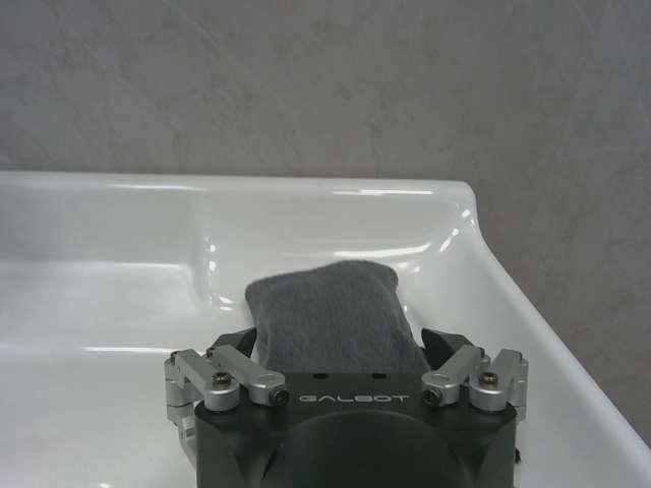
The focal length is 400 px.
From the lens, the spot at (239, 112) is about 30.0 cm away.
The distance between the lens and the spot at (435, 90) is 30.4 cm.
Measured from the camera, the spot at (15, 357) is 25.0 cm away.
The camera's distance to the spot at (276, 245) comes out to 31.6 cm.
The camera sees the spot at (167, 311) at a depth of 28.7 cm.
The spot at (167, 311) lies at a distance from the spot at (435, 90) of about 26.1 cm.
